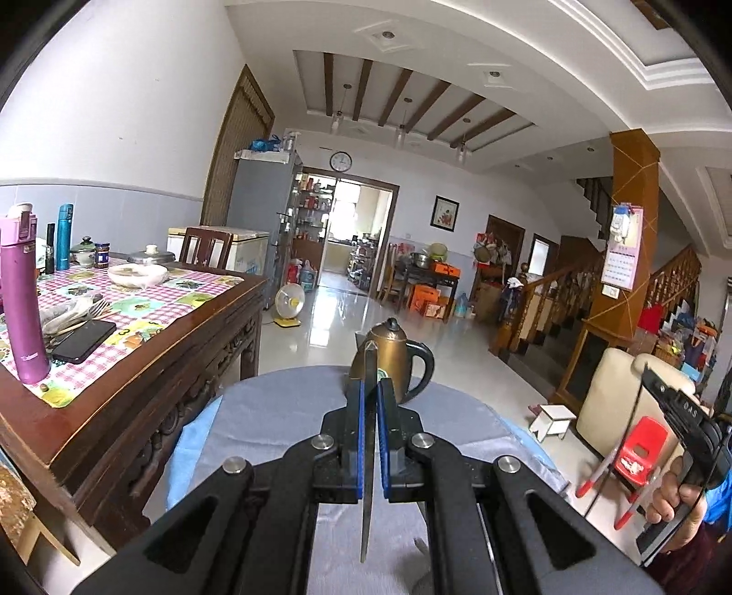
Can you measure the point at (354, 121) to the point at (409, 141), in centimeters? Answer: Straight line: 95.8 cm.
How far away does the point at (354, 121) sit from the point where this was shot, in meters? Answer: Its depth is about 3.424 m.
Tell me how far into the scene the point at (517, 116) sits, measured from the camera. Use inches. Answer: The depth is 87.1 in.
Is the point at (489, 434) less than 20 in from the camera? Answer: No.
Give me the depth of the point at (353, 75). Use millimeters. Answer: That's 2235 mm.
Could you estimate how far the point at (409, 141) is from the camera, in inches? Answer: Its depth is about 150.6 in.
